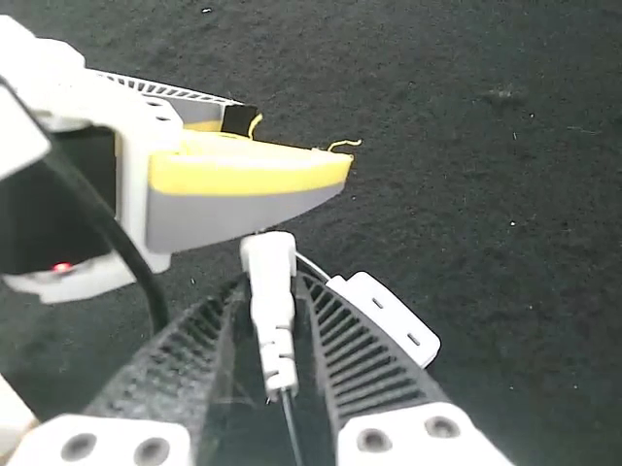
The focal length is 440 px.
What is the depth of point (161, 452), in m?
0.07
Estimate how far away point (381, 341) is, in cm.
9.9
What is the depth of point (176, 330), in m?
0.10
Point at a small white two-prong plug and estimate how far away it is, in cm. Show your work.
Pixel: (270, 315)
Opposite edges: (265, 233), (291, 392)
Size in the image = sqrt((291 - 265)^2 + (392 - 233)^2) = 161 px
Real size ≈ 4.3 cm
Depth = focal length * real size / size in the image = 440 * 4.3 / 161 = 11.8 cm
